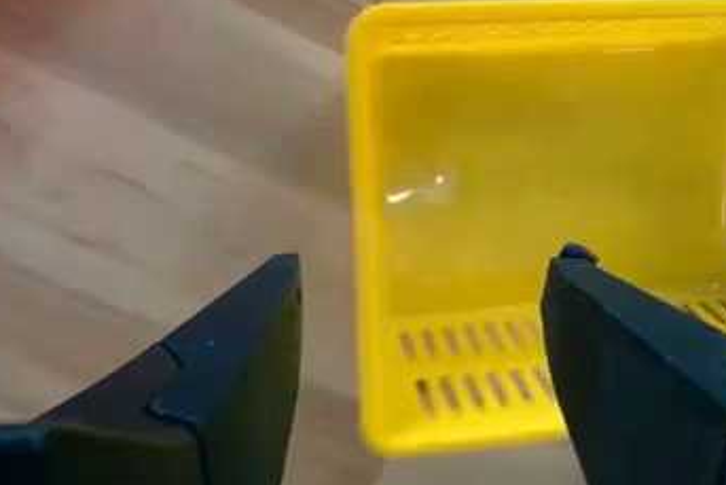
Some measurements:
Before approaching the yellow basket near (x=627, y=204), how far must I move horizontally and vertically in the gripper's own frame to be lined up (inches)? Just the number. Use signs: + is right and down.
[3.2, 1.6]
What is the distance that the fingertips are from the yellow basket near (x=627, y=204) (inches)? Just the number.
6.0
